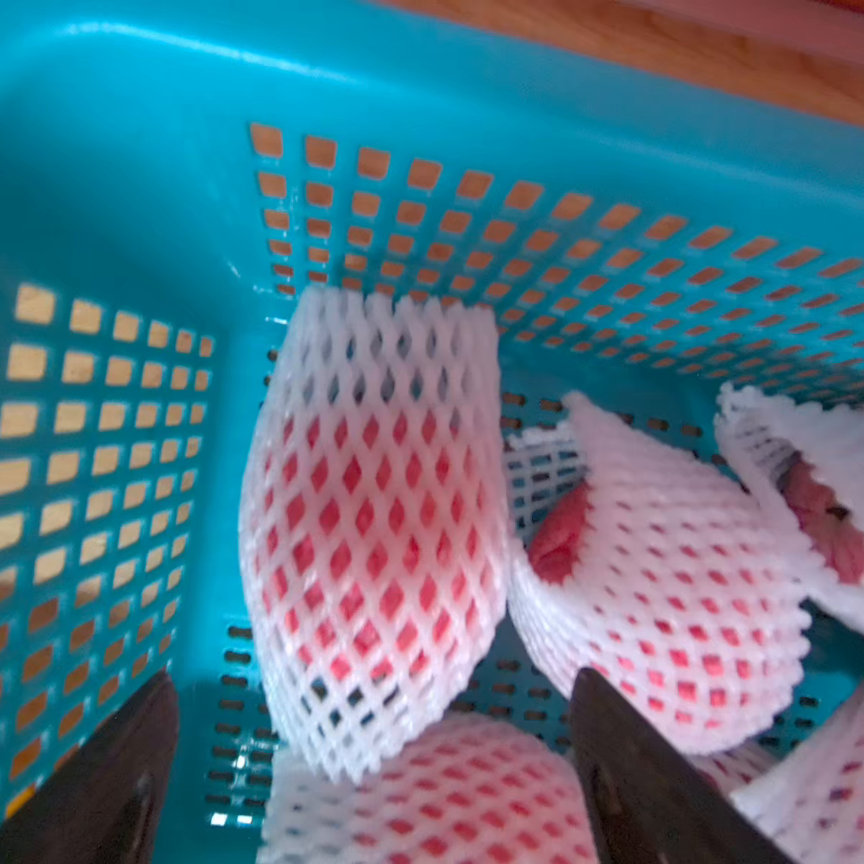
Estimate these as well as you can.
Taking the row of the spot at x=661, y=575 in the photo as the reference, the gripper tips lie below it.
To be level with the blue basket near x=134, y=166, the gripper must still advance 1.9 in.
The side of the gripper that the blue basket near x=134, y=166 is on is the left.
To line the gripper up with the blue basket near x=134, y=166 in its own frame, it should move 2.0 in left and 3.4 in up.
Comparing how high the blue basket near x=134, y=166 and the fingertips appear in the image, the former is higher.
